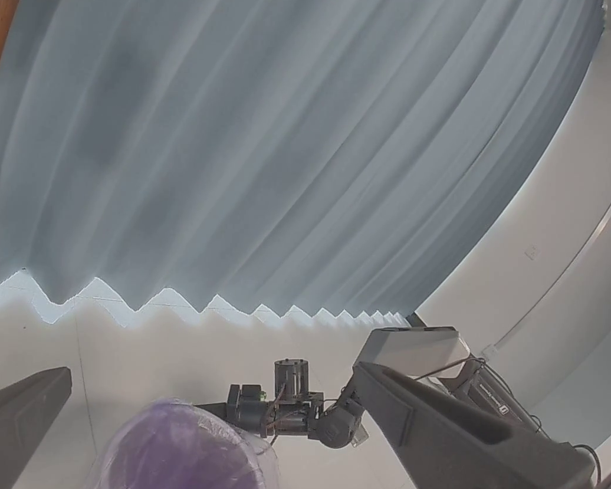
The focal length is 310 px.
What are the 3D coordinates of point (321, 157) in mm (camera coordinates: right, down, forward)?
(45, -208, 740)

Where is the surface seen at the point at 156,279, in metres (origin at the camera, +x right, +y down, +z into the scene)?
(-0.374, 0.096, 0.721)

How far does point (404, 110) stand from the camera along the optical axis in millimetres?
803

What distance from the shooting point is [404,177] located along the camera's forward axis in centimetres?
102.3

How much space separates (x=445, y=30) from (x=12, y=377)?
1.261m

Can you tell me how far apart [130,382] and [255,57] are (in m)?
0.729

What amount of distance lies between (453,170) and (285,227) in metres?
0.773

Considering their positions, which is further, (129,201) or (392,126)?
(392,126)

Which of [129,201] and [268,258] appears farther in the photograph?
[268,258]

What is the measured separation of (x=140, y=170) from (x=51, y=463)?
1.852ft

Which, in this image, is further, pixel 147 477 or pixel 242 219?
pixel 242 219

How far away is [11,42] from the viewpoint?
0.239 metres

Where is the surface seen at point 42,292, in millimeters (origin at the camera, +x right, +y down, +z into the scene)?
(-602, 129, 543)

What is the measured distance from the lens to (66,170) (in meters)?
0.444

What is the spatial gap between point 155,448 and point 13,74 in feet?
1.971

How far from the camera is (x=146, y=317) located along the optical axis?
29.53 inches

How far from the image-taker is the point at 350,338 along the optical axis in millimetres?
1520

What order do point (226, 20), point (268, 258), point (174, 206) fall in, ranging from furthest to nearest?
point (268, 258)
point (174, 206)
point (226, 20)

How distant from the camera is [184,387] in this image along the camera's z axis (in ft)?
2.247

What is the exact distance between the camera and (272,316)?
1.208 meters

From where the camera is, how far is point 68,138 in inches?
16.09

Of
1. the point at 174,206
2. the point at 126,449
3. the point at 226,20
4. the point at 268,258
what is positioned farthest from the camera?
the point at 268,258

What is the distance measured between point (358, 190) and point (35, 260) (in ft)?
2.856
